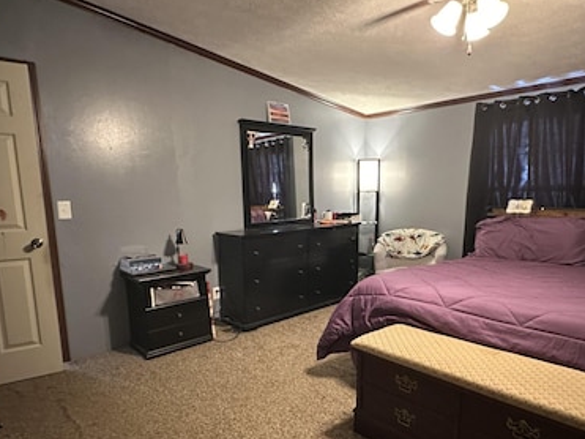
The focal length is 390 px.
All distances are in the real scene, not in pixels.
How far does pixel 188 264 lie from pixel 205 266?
380mm

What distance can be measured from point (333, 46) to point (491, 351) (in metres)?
2.51

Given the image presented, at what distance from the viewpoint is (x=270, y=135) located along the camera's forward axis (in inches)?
158

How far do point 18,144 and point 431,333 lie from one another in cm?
278

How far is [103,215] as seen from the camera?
9.98 feet

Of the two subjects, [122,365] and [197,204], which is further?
[197,204]

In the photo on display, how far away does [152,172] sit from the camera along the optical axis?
3285 mm

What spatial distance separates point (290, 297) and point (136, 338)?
4.53 ft

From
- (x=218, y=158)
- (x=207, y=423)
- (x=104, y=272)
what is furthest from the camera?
(x=218, y=158)

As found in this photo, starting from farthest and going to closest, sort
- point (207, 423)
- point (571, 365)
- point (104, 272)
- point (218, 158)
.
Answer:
point (218, 158), point (104, 272), point (207, 423), point (571, 365)

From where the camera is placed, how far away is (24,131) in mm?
2688

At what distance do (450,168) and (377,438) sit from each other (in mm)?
3267

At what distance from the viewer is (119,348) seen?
309 cm

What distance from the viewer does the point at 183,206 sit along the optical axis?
11.4 feet

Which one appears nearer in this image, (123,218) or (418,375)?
(418,375)

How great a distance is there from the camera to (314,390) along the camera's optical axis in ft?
7.65

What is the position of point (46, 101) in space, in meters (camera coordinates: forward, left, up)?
(2.80, 1.64, 0.76)

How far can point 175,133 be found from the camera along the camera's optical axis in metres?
3.41

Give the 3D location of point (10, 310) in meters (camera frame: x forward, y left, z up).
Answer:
(2.63, 1.85, -0.62)

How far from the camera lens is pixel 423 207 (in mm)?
4565

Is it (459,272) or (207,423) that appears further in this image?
(459,272)

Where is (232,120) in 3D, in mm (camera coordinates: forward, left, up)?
(3748, 540, 878)

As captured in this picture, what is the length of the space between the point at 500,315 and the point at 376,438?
0.85m
